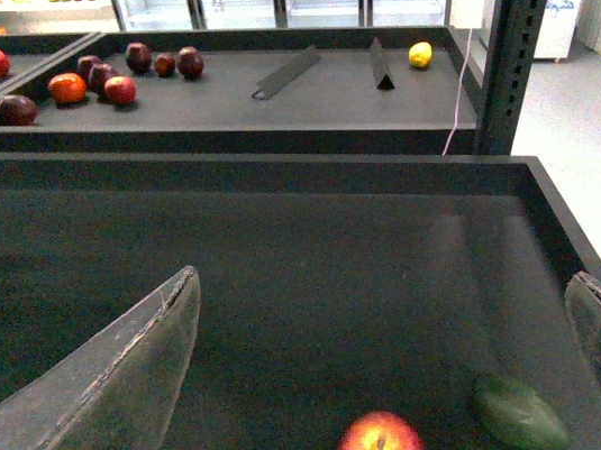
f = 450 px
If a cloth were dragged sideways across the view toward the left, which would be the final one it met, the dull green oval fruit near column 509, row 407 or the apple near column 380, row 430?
the apple
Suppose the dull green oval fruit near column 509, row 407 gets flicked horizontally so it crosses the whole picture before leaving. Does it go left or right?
left
